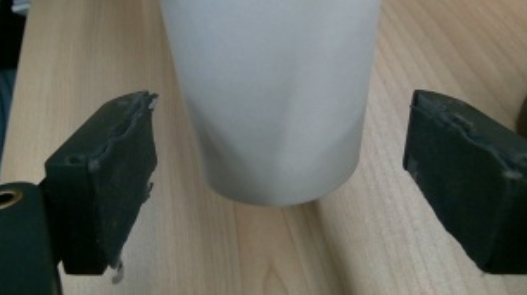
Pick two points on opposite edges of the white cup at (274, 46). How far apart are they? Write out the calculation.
Physical size ≈ 5.8 cm
Endpoints: (171, 46), (374, 46)
Size in the image = 374 - 171 = 203 px
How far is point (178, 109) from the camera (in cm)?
19.7
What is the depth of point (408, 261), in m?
0.146
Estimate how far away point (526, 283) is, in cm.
13.3
